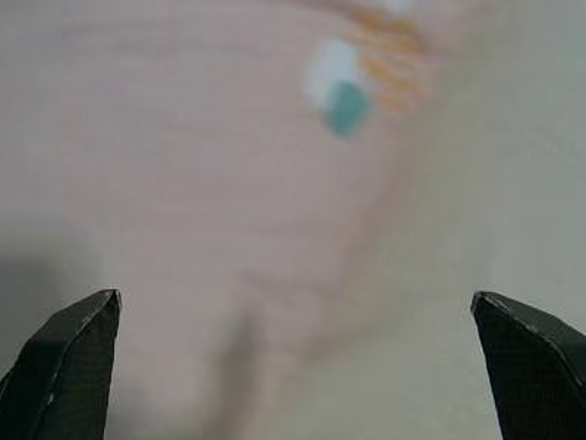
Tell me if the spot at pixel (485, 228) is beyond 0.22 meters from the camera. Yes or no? yes
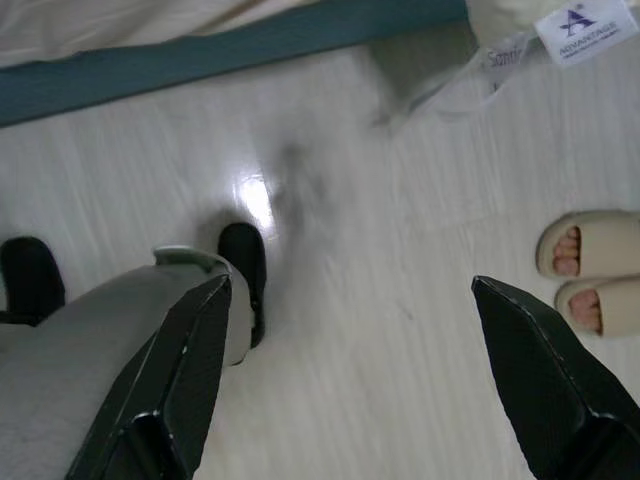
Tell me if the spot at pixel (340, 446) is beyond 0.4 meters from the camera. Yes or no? yes
